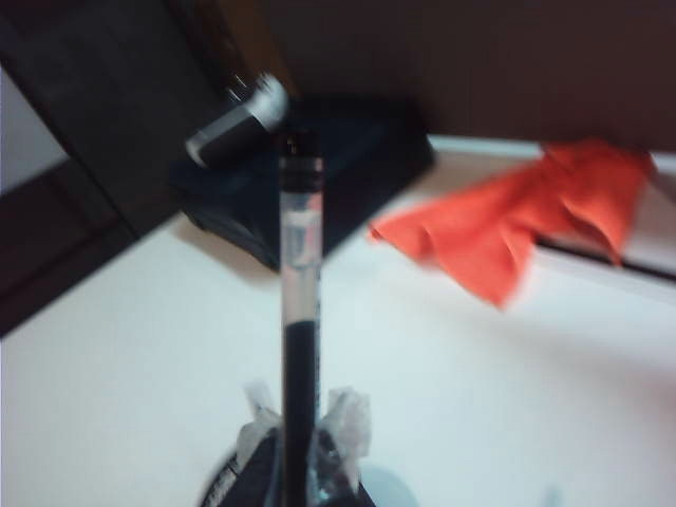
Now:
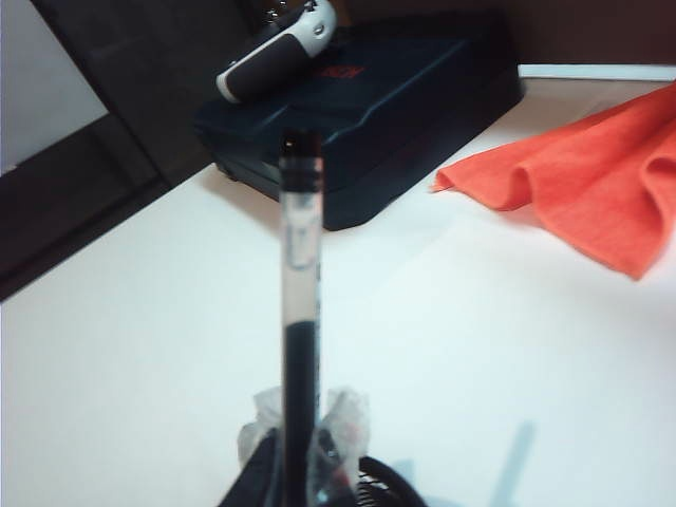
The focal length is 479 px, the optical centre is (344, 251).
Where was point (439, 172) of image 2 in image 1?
[372, 227]
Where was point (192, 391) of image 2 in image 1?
[181, 408]
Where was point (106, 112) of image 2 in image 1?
[64, 154]
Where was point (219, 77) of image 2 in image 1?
[188, 144]
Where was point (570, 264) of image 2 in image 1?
[459, 298]
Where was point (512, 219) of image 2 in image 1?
[423, 264]
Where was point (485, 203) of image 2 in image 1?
[405, 252]
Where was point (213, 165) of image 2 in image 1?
[186, 218]
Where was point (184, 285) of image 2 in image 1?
[166, 324]
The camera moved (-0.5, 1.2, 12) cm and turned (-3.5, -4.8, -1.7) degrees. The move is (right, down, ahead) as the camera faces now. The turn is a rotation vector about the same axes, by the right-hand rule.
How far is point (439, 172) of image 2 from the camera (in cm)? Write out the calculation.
In image 1: (372, 227)
Lens distortion: small
With the camera's turn undone = (372, 227) rotated by (3.5, 4.8, 1.7) degrees = (414, 199)
Shift in y = 199 − 172 = 27 px
Pixels from centre = 199 − 251 = -52 px
Depth = (focal length × move down − pixels from centre × move ahead) / shift = (479 × 1.2 − (-52) × 12) / 27 = (574.8 − (-624)) / 27 = 1198.8 / 27 = 44.4 cm
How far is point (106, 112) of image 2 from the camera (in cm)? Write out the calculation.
In image 1: (64, 154)
Lens distortion: small
With the camera's turn undone = (64, 154) rotated by (3.5, 4.8, 1.7) degrees = (115, 121)
Shift in x = 115 − 106 = 9 px, too small to triangulate
Depth by eye ≈ 241.6 cm
